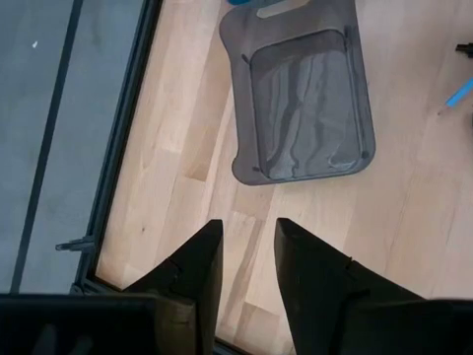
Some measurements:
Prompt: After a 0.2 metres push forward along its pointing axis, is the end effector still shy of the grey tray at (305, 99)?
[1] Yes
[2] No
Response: [1]

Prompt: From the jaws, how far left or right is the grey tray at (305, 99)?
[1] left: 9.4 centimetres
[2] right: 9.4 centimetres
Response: [2]

